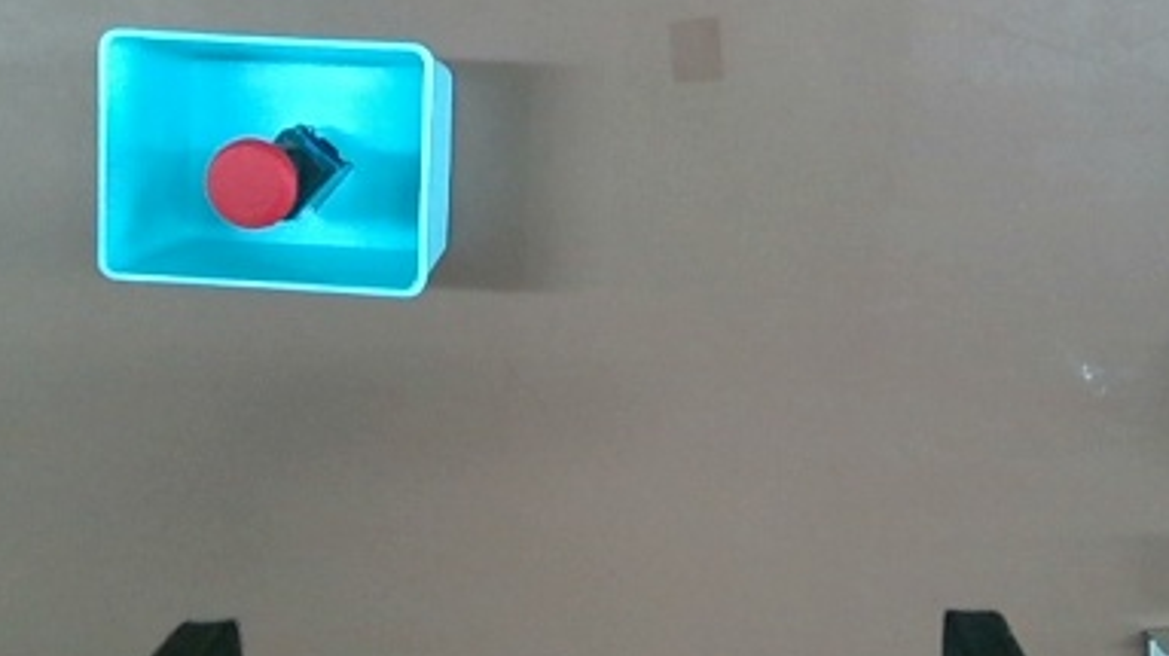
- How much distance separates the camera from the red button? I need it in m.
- 0.495 m, roughly.
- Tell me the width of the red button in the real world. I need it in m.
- Close to 0.038 m.
